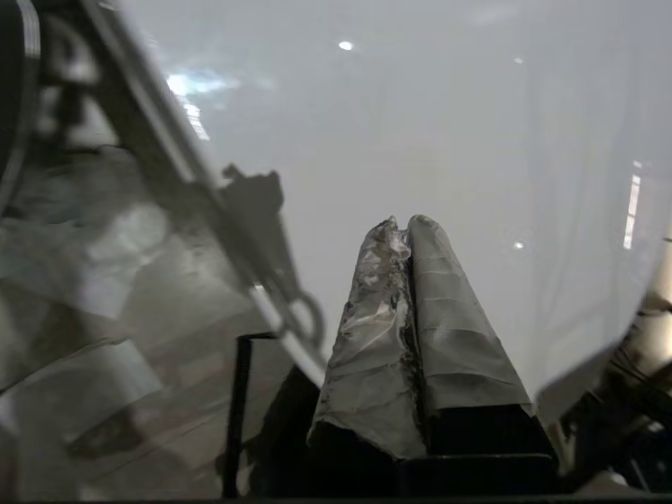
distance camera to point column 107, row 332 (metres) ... 0.665
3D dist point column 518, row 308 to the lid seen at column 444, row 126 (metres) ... 0.166
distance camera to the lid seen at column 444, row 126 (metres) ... 0.281
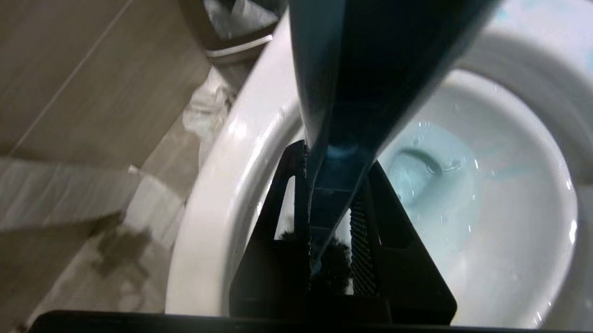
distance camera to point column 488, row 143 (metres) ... 0.329
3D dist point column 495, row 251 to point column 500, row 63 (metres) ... 0.189
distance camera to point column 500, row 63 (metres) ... 0.260
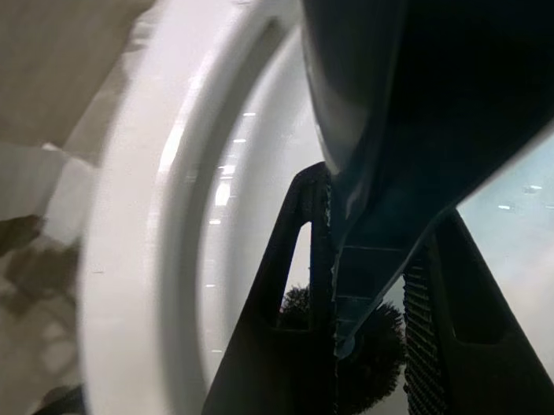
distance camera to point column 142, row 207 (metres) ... 0.264
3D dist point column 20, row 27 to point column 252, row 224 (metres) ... 0.422
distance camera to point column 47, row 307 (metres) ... 0.743
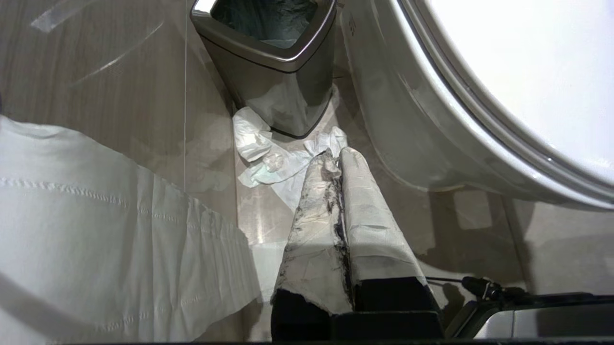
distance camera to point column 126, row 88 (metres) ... 0.325
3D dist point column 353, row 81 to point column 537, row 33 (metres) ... 0.519
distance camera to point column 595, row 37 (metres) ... 0.298
